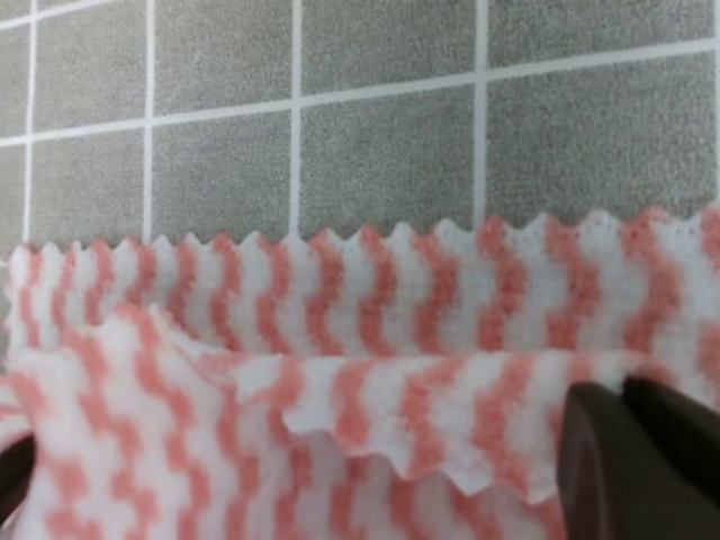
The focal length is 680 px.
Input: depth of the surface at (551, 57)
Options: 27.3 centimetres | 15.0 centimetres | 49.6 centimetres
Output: 15.0 centimetres
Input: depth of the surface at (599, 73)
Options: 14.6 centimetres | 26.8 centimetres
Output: 14.6 centimetres
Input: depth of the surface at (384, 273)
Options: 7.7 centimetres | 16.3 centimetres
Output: 16.3 centimetres
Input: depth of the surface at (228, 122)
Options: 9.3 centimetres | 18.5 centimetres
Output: 18.5 centimetres
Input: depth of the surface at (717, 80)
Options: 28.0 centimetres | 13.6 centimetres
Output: 13.6 centimetres
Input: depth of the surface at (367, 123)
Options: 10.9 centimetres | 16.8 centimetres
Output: 16.8 centimetres
